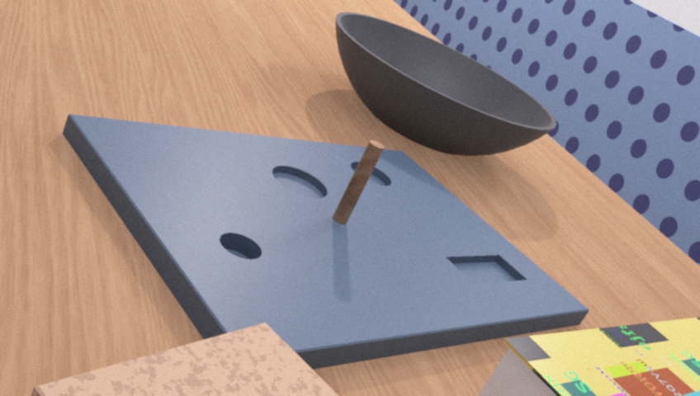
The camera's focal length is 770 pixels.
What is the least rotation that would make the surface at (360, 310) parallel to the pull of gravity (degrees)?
~90 degrees
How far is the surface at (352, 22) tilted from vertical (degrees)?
~25 degrees
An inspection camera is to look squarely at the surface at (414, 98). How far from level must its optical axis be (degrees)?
~31 degrees
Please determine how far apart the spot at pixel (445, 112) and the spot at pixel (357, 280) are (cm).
~17 centimeters
